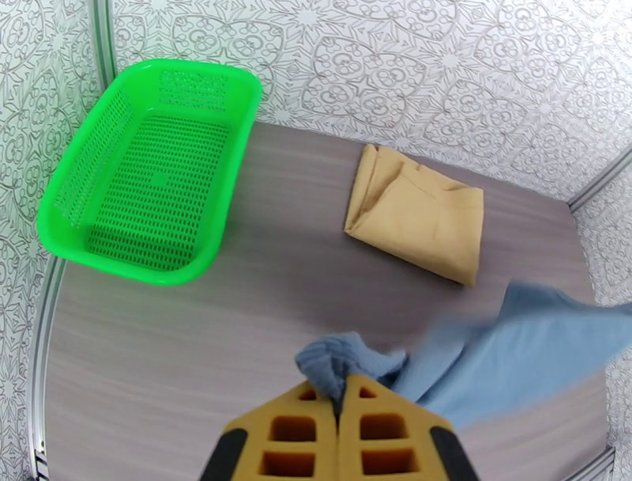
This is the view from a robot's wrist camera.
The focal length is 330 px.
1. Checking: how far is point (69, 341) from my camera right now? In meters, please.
From the viewpoint of this photo, point (69, 341) is 0.315 meters away.
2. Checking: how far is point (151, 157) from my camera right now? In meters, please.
From the viewpoint of this photo, point (151, 157) is 0.479 meters away.
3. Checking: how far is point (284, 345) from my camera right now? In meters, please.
From the viewpoint of this photo, point (284, 345) is 0.411 meters away.
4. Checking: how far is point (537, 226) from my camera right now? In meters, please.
From the viewpoint of this photo, point (537, 226) is 0.703 meters away.
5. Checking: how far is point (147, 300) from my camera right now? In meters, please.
From the viewpoint of this photo, point (147, 300) is 0.382 meters away.
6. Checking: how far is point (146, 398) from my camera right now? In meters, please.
From the viewpoint of this photo, point (146, 398) is 0.320 meters away.
